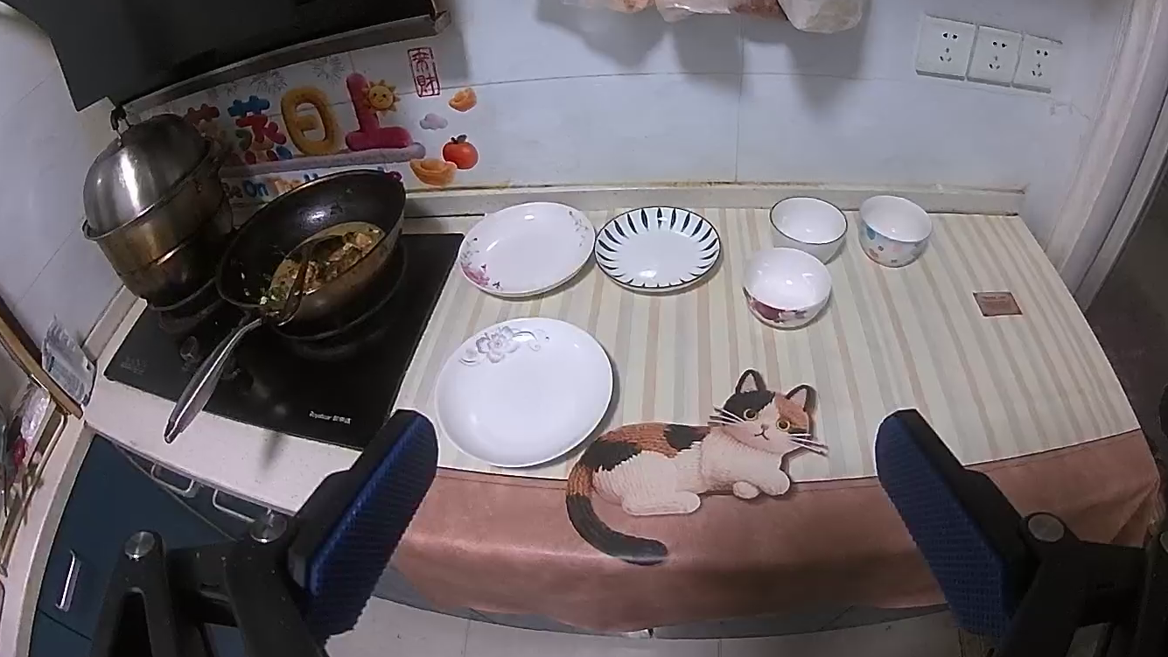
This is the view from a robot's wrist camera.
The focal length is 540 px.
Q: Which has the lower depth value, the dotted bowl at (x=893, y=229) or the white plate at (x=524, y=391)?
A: Pretty sure it's the white plate.
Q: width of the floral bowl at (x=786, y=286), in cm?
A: About 11.7 cm.
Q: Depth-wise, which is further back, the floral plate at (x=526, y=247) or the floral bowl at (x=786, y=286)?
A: I think the floral plate.
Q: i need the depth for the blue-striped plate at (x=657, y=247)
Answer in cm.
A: The blue-striped plate at (x=657, y=247) sits about 80.3 cm away.
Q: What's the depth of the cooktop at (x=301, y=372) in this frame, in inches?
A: 24.5 in or so.
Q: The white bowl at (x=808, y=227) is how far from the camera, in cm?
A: 75.3 cm from the camera.
